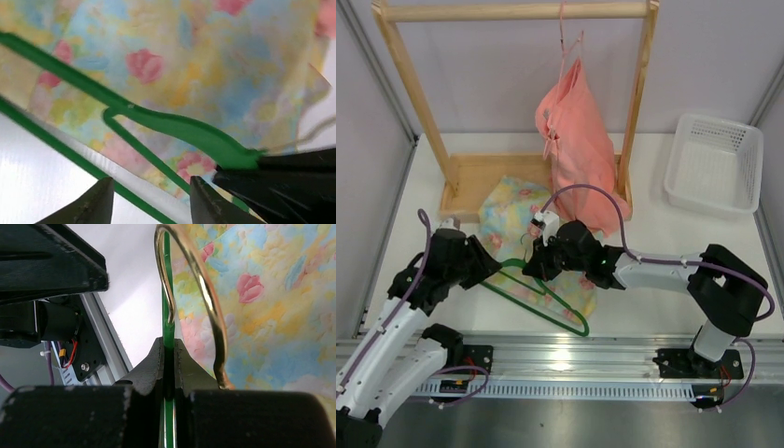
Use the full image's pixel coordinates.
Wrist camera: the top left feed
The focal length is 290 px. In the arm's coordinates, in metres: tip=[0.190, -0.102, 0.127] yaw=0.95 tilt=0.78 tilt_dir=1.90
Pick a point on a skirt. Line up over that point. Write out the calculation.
Skirt: pixel (210, 57)
Spot straight below the gripper: (86, 132)
Offset right in the picture ≈ 0.105 m
Offset up in the picture ≈ 0.061 m
Picture right, in the arm's axes = (cos(yaw), sin(yaw)) = (cos(0.95), sin(0.95)) = (0.582, 0.813)
Picture up, in the arm's axes = (-sin(yaw), cos(yaw)) = (-0.813, 0.582)
Move = offset right × picture right + offset up × picture up = 0.105 × (0.582, 0.813) + 0.061 × (-0.813, 0.582) = (0.012, 0.121) m
Goal = tip + move = (0.190, -0.102) + (0.012, 0.121) = (0.202, 0.019) m
Length of the move = √(0.012² + 0.121²) = 0.122 m
Lined up to begin with (within 0.02 m)? 0.122 ≥ 0.02, so no
